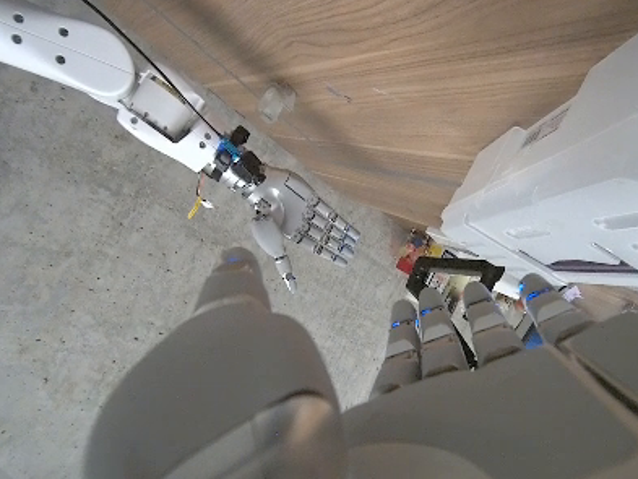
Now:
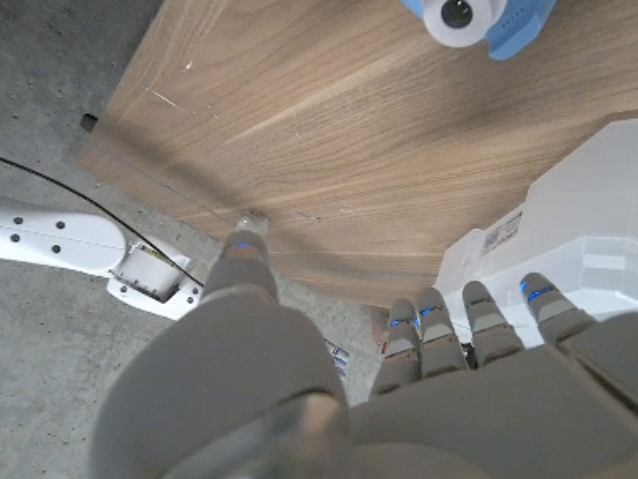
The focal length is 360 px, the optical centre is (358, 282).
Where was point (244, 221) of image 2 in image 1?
[270, 94]
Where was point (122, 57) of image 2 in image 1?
out of view
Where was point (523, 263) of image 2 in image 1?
[561, 153]
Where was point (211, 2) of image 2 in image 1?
out of view
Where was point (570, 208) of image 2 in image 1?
[632, 85]
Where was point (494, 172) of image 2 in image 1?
[552, 49]
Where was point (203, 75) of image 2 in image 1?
out of view
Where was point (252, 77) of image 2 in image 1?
out of view
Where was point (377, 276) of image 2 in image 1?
[402, 180]
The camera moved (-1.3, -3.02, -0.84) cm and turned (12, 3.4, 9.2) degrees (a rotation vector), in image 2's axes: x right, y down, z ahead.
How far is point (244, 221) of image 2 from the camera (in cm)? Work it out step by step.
Match in image 1: (270, 94)
Lens distortion: small, but non-square pixels can throw off triangulation
Depth by eye: about 60.6 cm
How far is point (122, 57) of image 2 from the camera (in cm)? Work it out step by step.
Match in image 1: out of view, so can't triangulate
Depth by eye: about 78.9 cm
